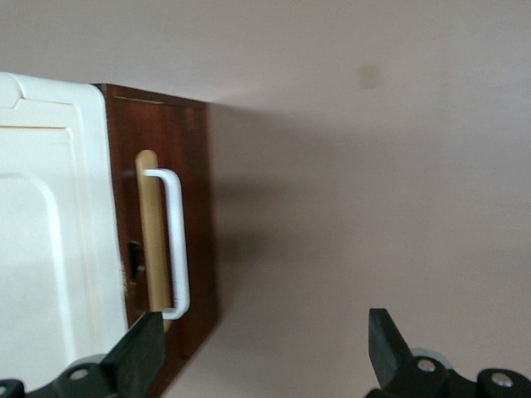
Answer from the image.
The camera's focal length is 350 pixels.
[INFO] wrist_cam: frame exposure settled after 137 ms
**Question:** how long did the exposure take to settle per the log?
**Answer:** It took 137 ms to settle.

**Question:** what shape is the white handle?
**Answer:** It's a long bar with bent ends, like a stretched-out U.

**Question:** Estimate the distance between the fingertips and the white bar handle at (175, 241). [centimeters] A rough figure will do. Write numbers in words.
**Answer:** Twenty-four centimetres

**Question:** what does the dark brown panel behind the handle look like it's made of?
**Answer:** Dark stained wood

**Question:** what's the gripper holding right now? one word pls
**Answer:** Nothing

